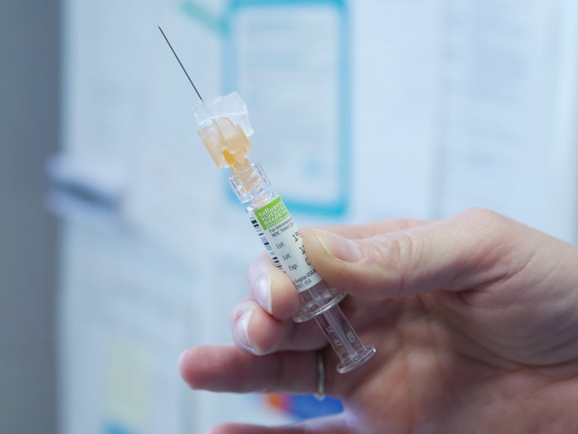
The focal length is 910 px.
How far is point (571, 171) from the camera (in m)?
0.329
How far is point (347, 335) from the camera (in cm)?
28.0
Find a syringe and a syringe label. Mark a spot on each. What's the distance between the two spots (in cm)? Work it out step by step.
Syringe: pixel (274, 221), depth ≈ 26.0 cm
Syringe label: pixel (284, 243), depth ≈ 26.2 cm
Gap across the image ≈ 0.7 cm
Depth gap = 26.2 - 26.0 = 0.2 cm
Total distance = √(gap across the image² + depth gap²) = √(0.7² + 0.2²) = 0.7 cm
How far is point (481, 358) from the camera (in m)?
0.302
